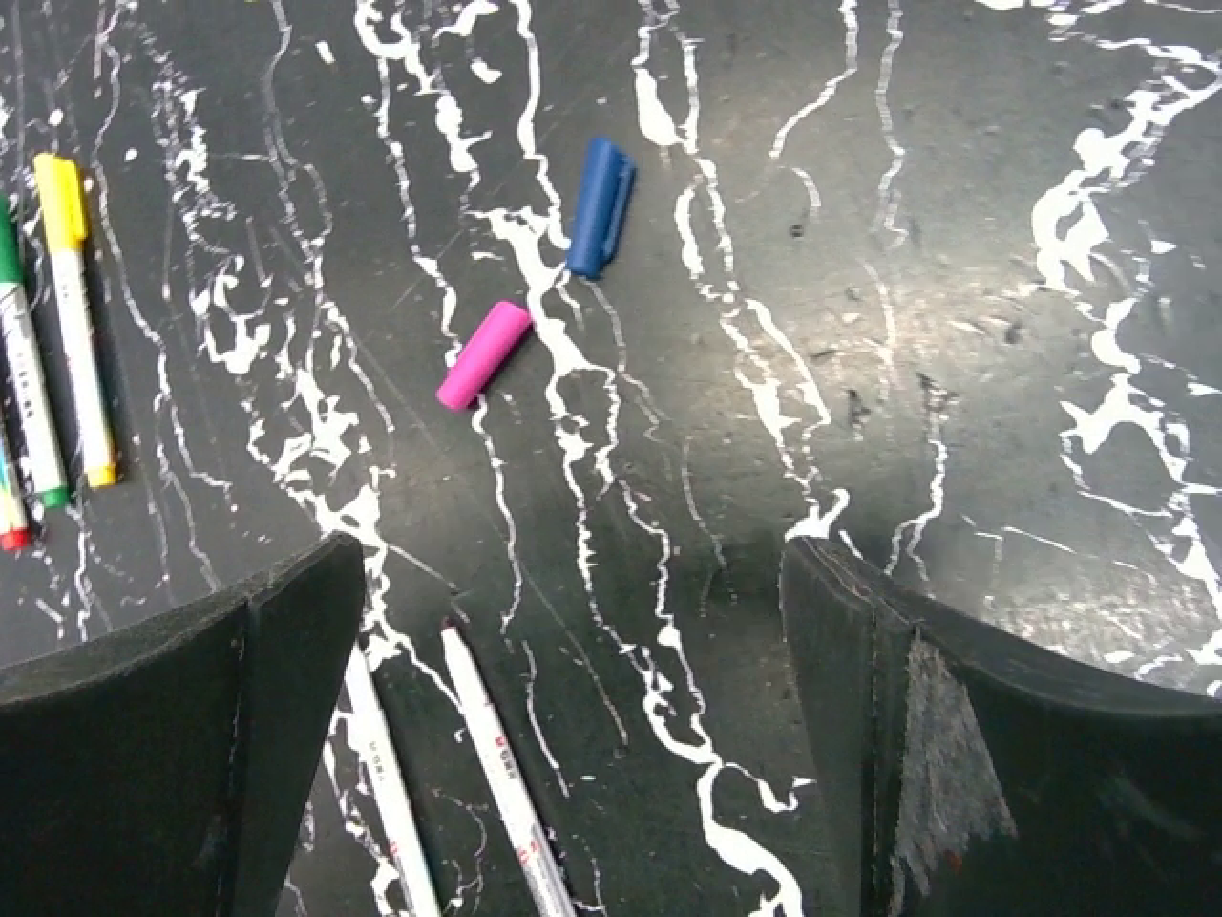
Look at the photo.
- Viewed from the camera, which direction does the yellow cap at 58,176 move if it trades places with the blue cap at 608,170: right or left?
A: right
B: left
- A
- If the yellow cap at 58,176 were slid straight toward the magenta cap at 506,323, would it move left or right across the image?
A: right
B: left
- A
